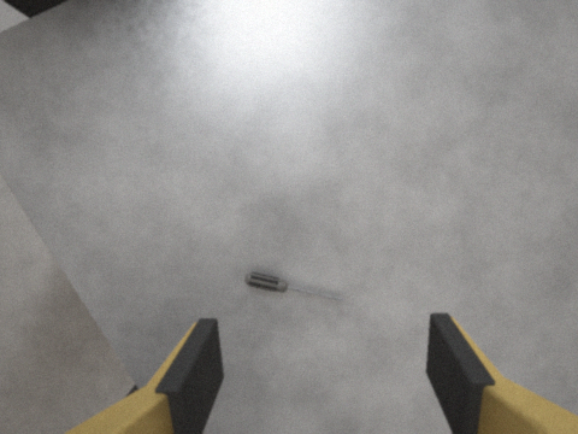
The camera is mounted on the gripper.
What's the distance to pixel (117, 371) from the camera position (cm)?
104.0 cm

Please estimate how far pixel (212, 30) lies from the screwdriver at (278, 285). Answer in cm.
24.4 cm

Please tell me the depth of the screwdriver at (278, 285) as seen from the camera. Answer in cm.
31.8 cm

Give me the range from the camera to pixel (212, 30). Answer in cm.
31.2 cm

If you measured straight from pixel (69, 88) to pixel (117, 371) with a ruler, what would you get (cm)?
97.4 cm

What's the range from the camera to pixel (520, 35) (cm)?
30.9 cm

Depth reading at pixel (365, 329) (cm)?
33.4 cm

